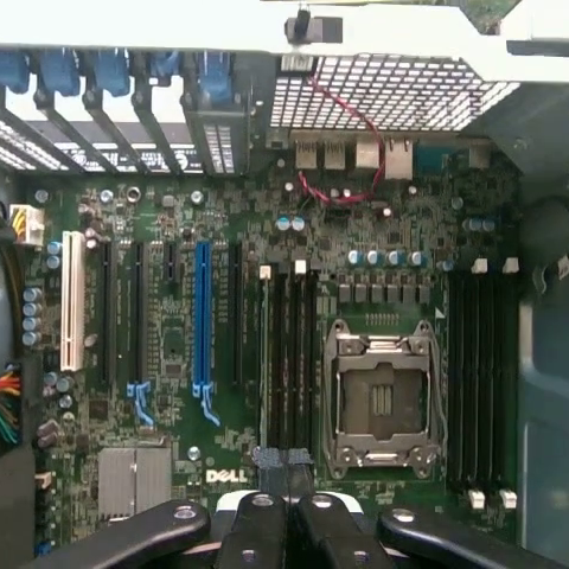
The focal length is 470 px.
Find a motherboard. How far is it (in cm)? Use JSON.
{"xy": [221, 320], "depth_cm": 30.7}
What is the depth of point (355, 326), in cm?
30.9
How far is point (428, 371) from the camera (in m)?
0.306
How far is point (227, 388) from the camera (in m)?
0.306
